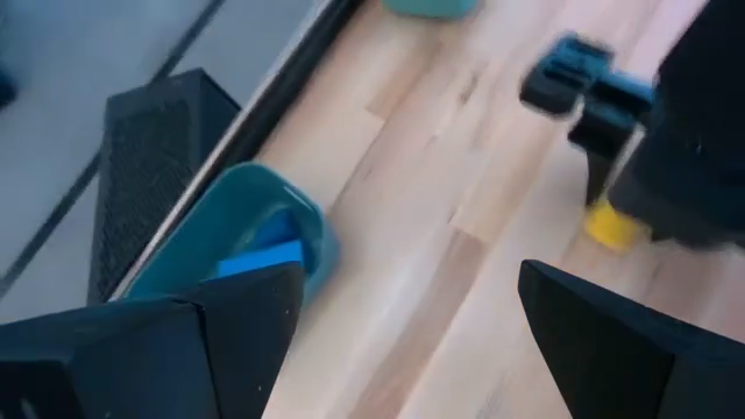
How far does the hand have to reach forward to get level with the blue bin at (233, 243) (centimeters)? Answer in a sentence.

Ignoring sideways offset, the blue bin at (233, 243) is ahead of the fingertips along the approach axis by 19.5 cm.

